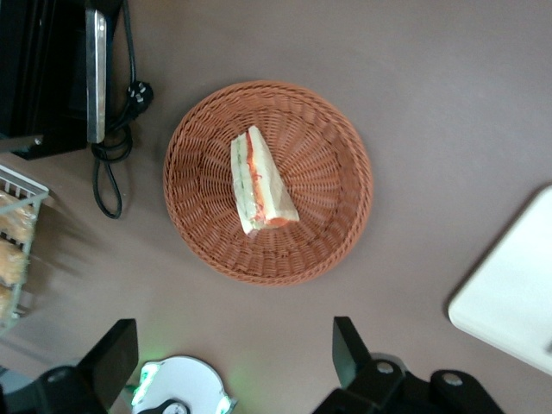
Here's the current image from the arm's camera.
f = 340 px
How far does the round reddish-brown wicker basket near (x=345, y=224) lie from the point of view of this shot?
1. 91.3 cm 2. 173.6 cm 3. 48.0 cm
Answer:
3
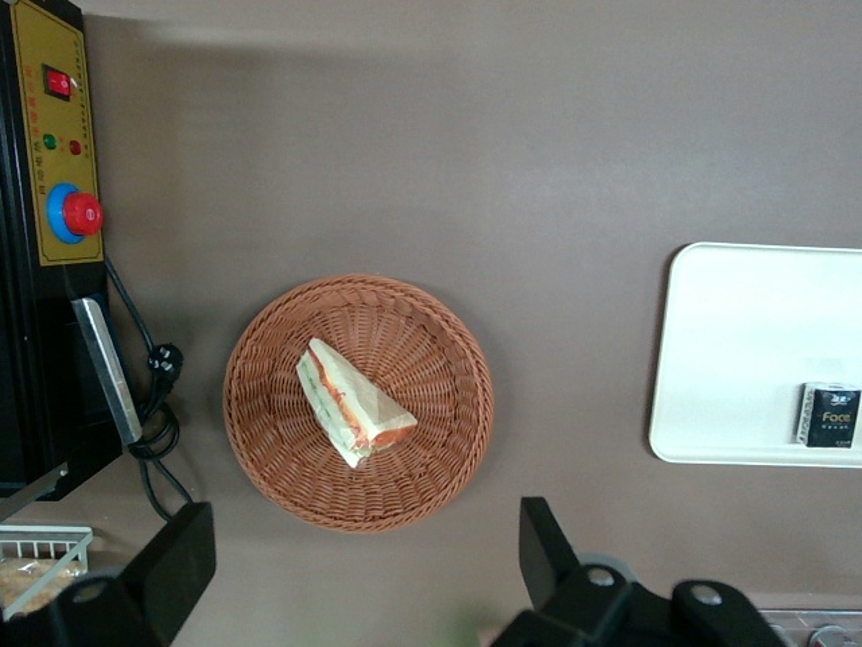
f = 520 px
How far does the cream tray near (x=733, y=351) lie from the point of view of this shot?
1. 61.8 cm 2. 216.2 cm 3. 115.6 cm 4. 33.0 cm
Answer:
1
